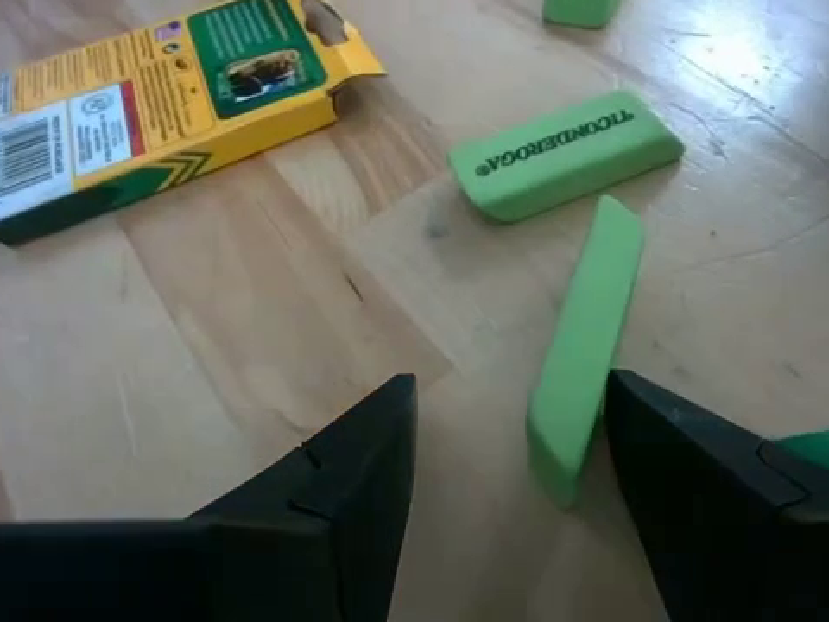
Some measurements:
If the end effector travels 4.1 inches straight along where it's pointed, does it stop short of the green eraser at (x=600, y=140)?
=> no
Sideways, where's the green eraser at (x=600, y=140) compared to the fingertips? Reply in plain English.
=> Best guess: 0.8 inches to the right.
